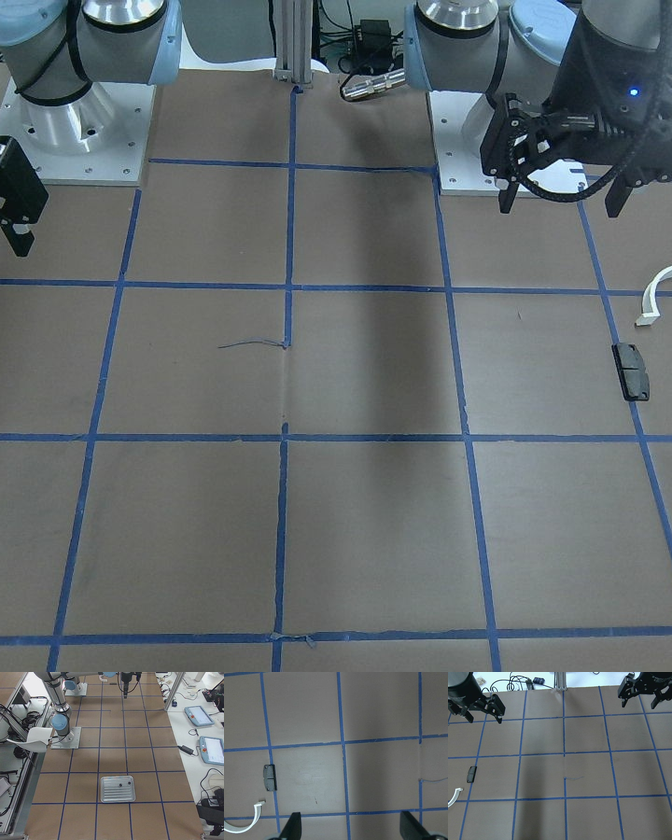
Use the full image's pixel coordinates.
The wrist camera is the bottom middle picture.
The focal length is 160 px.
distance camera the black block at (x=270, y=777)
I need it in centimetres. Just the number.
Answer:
53.2
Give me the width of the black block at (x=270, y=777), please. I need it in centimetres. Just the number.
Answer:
3.9
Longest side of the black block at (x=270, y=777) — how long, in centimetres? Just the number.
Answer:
8.9
